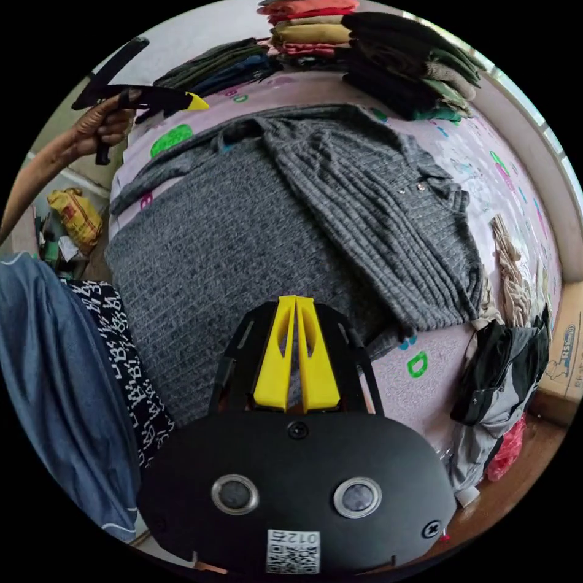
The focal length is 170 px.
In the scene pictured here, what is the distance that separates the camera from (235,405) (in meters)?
0.054

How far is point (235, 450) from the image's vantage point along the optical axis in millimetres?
36

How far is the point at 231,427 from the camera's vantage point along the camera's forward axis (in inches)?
1.68

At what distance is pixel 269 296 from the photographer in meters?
0.186

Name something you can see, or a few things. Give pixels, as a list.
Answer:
- gray long sleeve (293, 205)

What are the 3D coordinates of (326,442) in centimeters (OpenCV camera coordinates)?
(1.0, 4.5, 3.9)

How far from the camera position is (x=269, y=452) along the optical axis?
3.7 cm

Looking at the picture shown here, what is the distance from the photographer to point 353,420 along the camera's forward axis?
44 millimetres

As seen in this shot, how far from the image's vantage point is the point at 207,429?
41 millimetres

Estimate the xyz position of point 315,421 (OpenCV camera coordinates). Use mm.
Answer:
(7, 41, 45)

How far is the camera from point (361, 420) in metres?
0.044

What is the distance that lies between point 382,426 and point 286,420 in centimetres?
3.2
